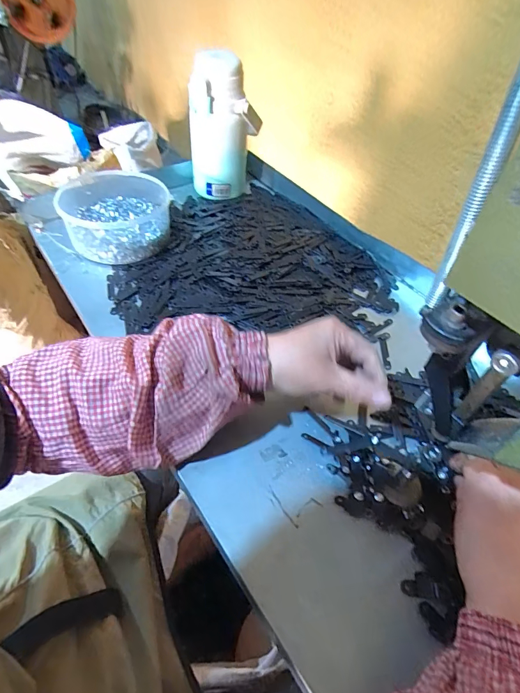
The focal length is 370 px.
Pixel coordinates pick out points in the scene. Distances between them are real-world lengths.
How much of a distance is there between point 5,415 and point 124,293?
23.7 cm

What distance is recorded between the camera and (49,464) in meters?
0.319

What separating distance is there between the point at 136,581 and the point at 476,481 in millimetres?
416

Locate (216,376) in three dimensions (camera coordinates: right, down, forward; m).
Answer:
(-0.035, 0.024, 0.301)

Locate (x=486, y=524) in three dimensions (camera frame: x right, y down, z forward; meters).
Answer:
(0.157, 0.123, 0.260)

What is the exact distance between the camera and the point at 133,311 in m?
0.464

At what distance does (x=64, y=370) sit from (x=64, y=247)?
0.989 feet

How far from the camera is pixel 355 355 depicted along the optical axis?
0.330 meters

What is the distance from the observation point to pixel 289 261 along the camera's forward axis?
0.524 metres

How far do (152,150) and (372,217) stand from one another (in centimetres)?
118.5

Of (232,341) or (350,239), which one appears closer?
(232,341)

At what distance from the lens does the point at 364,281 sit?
0.538 m

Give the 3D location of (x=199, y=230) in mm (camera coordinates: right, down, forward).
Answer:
(-93, -178, 575)

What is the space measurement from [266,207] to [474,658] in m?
0.597

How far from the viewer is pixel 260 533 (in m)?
0.309

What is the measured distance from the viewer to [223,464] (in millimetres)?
347

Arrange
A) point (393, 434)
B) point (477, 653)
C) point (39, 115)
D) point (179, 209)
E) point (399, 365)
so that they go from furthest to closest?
point (39, 115), point (179, 209), point (399, 365), point (393, 434), point (477, 653)

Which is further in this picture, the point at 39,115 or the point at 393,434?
the point at 39,115

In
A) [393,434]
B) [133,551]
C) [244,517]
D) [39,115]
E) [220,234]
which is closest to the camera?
[244,517]

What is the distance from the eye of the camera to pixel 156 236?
53.6 cm

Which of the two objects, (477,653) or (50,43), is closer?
(477,653)

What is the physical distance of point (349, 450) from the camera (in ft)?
1.161

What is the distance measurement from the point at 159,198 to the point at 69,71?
199.3 centimetres
